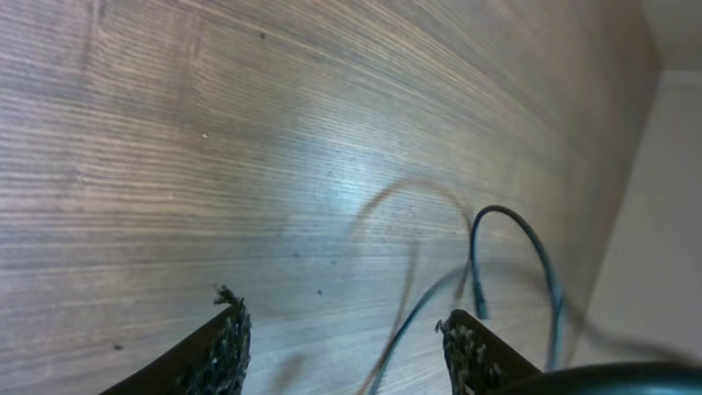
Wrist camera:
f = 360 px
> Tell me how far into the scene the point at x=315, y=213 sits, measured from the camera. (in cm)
Approx. 22.7 centimetres.
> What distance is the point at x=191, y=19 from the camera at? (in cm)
Approx. 15.7 centimetres.
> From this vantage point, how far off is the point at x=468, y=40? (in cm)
Approx. 28.9 centimetres.
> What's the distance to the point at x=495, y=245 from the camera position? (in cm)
Approx. 40.8 centimetres.
